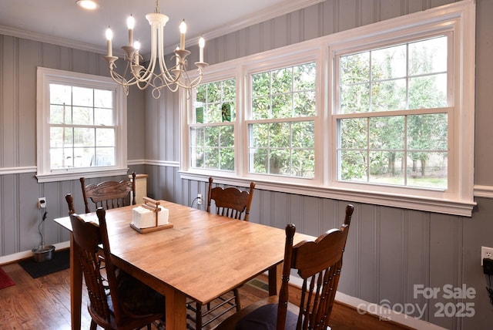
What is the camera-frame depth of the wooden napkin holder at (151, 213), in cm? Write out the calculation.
Opposite edges: (129, 224), (173, 225)
Actual size parallel to the image plane ≈ 27.5 cm
Apparent size = √((173 − 129)² + (225 − 224)²) = 44 px
Focal length ≈ 300 px
Depth = focal length × actual size ÷ apparent size = 300 × 27.5 ÷ 44 = 187.5 cm
